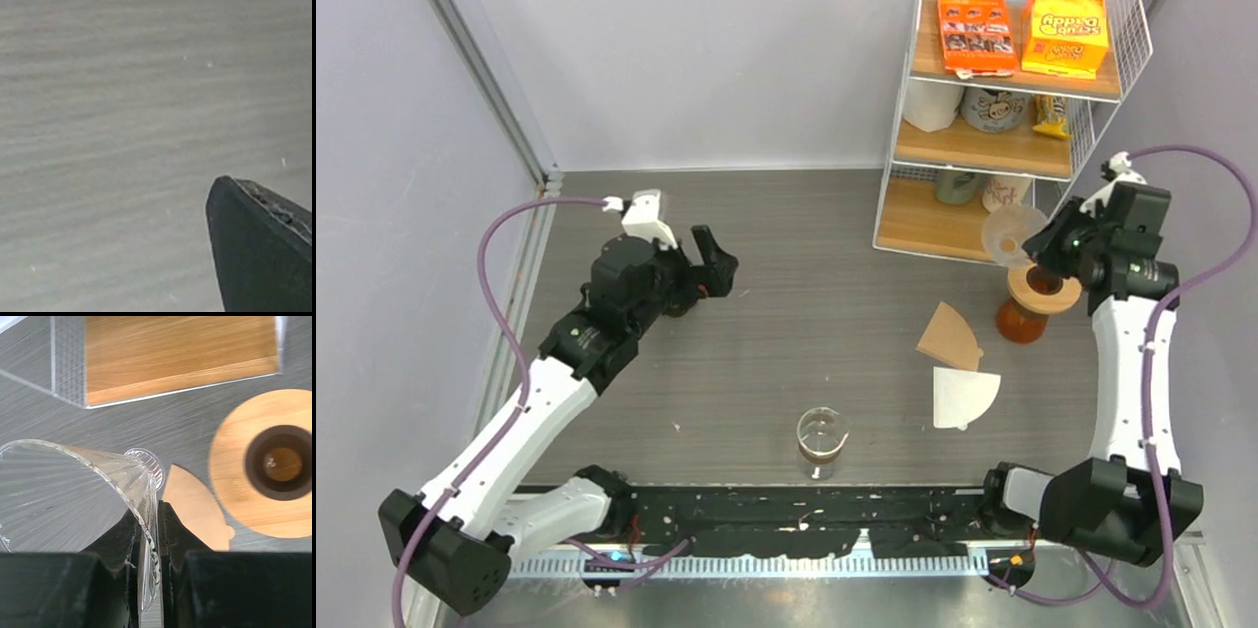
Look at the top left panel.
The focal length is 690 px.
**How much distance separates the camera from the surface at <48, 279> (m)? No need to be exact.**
0.42

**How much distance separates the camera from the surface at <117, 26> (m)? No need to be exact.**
0.50

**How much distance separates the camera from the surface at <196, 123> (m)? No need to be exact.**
0.51

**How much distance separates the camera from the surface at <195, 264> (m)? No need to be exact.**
0.48

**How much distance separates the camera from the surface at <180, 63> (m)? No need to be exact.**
0.52

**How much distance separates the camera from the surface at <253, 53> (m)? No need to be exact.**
0.56

